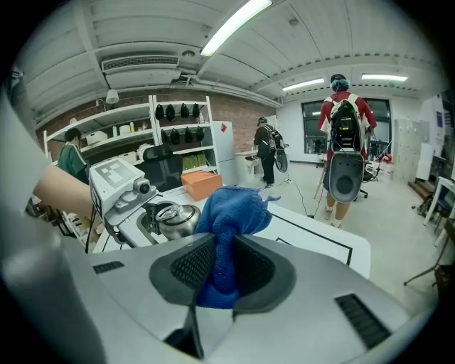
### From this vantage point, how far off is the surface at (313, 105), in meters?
3.208 m

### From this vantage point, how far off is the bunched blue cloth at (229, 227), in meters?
0.096 m

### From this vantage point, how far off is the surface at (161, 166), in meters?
1.140 m

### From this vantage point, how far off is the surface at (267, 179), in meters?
2.480 m

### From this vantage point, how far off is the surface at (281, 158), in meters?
2.097 m

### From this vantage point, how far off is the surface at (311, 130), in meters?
3.656 m

